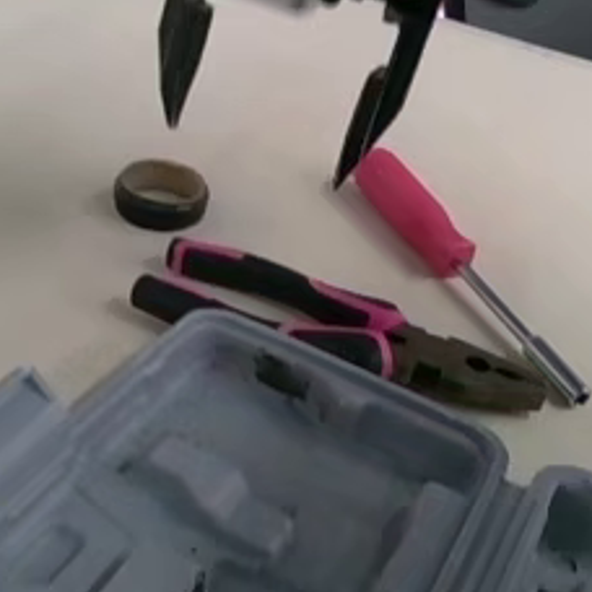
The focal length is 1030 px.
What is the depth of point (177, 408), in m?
0.331
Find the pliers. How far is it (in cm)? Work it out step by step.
Pixel: (362, 331)
Edges: (166, 275), (542, 385)
Span in the image = sqrt((542 - 166)^2 + (385 - 275)^2) = 392 px
True span ≈ 14.9 cm
Depth = focal length * true span / span in the image = 1030 * 14.9 / 392 = 39.2 cm
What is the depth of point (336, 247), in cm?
44.4
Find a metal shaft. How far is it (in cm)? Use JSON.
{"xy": [536, 349], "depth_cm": 39.0}
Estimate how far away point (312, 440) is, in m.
0.328
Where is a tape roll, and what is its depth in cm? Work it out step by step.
Pixel: (159, 196)
Edges: (115, 194), (209, 194)
Span in the image = 209 - 115 = 94 px
True span ≈ 4.0 cm
Depth = focal length * true span / span in the image = 1030 * 4.0 / 94 = 43.8 cm
